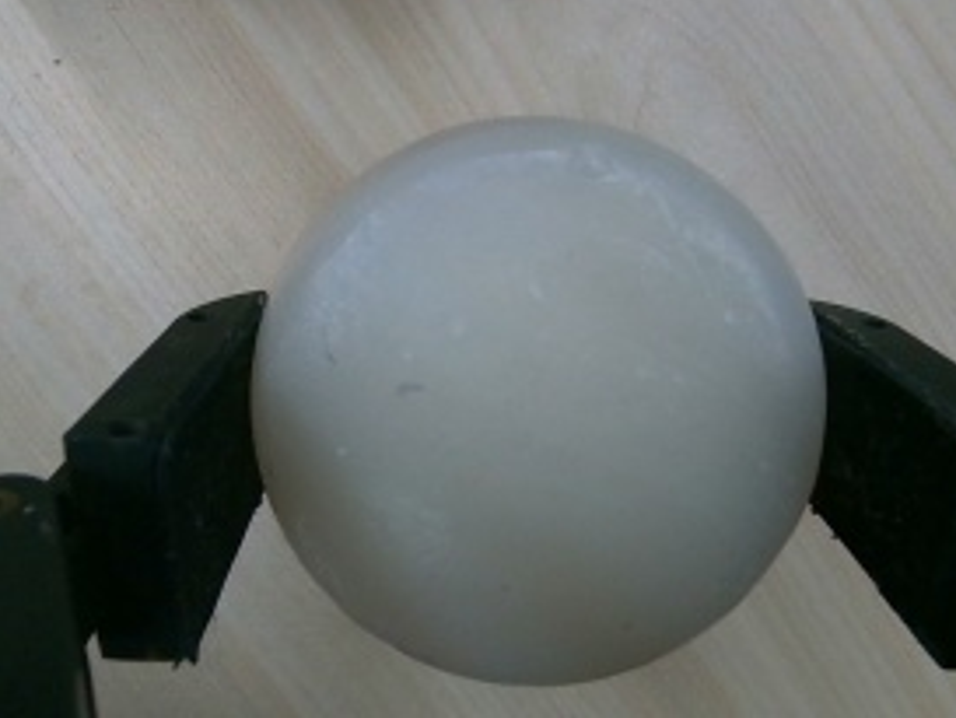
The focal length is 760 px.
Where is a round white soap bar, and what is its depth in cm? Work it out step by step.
Position in the image: (537, 373)
Opposite edges: (253, 401), (821, 401)
Size in the image = 821 - 253 = 568 px
Real size ≈ 6.2 cm
Distance from the camera = focal length * real size / size in the image = 760 * 6.2 / 568 = 8.3 cm
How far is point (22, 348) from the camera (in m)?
0.161
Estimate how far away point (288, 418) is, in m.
0.082
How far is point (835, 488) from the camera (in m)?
0.088
